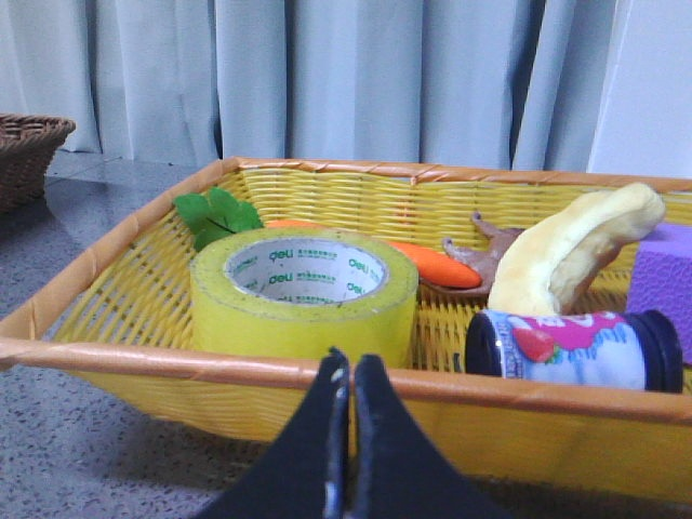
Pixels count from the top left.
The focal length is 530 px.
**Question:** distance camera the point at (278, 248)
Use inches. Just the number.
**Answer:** 11.7

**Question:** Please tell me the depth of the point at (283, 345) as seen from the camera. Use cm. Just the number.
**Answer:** 21.3

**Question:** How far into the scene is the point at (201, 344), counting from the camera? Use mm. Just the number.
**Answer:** 237

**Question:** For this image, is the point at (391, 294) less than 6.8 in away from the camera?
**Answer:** no

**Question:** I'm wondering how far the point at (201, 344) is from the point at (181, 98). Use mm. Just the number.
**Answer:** 448

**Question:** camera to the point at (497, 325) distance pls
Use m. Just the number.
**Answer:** 0.223

